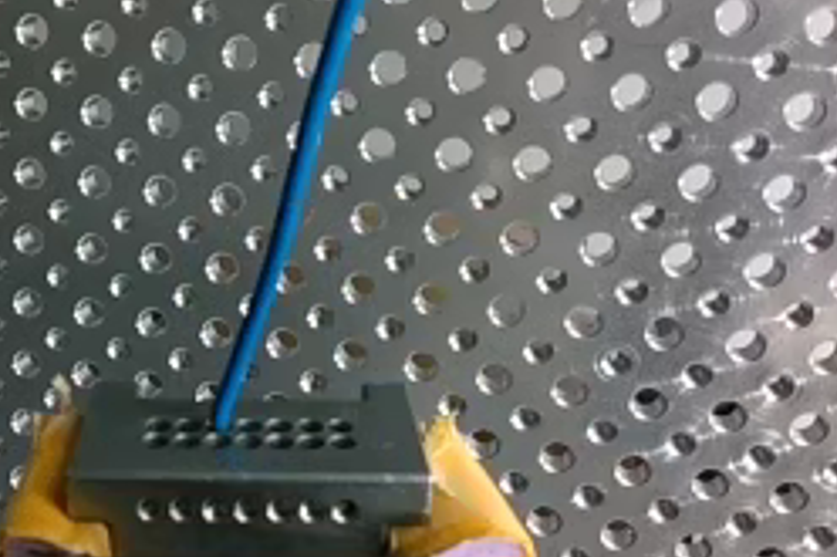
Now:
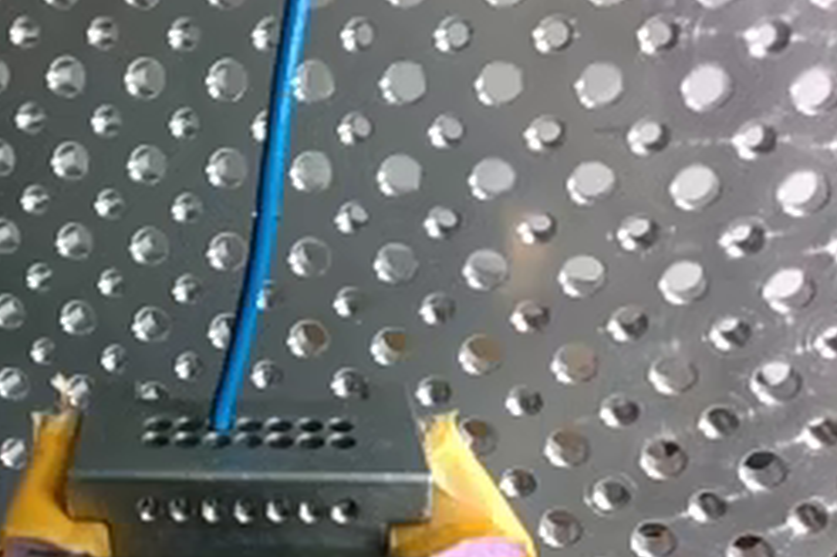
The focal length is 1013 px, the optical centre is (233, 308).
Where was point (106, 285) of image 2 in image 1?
[190, 165]
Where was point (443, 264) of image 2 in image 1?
[500, 163]
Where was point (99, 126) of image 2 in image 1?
[200, 18]
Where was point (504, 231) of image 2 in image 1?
[556, 136]
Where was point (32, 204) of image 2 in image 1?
[128, 86]
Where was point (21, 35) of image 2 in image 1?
out of view
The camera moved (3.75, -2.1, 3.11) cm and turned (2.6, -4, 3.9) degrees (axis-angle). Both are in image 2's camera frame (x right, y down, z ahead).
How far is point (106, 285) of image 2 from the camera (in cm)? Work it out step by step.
Same point in image 1: (190, 165)
Lens distortion: small
Corrected for the turn = (190, 165) rotated by (-2.6, 4, -3.9) degrees = (253, 213)
Parallax in x = 253 − 106 = 147 px
Pixels from centre = 253 − 233 = 20 px
Depth = (focal length × move right − pixels from centre × move ahead) ÷ parallax = (1013 × 3.75 − 20 × 3.11) ÷ 147 = (3798.75 − 62.2) ÷ 147 = 3736.55 ÷ 147 = 25.4 cm
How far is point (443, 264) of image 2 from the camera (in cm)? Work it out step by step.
Same point in image 1: (500, 163)
Lens distortion: small
Corrected for the turn = (500, 163) rotated by (-2.6, 4, -3.9) degrees = (566, 187)
Parallax in x = 566 − 443 = 123 px
Pixels from centre = 566 − 233 = 333 px
Depth = (focal length × move right − pixels from centre × move ahead) ÷ parallax = (1013 × 3.75 − 333 × 3.11) ÷ 123 = (3798.75 − 1035.63) ÷ 123 = 2763.12 ÷ 123 = 22.5 cm
